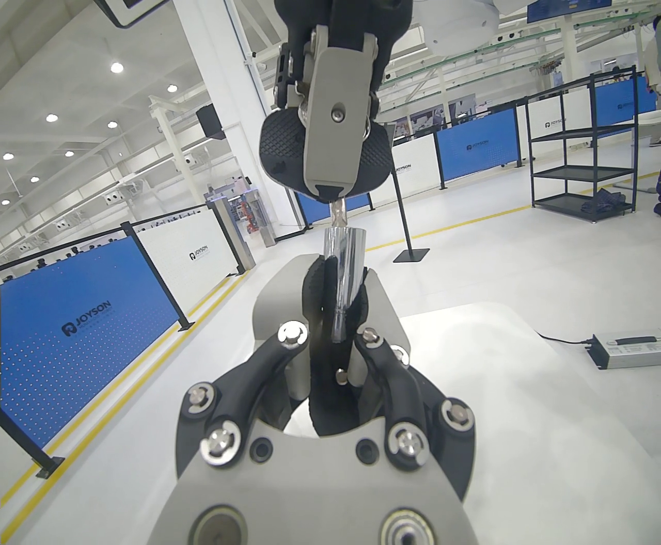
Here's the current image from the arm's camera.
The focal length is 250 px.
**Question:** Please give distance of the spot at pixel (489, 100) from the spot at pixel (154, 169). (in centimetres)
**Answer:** 776.7 centimetres

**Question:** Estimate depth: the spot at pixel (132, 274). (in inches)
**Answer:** 86.5 inches

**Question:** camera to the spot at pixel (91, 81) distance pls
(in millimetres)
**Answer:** 4077 millimetres

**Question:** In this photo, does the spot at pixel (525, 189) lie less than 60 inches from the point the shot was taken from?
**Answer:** No

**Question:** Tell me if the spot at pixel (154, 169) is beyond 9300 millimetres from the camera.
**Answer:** No

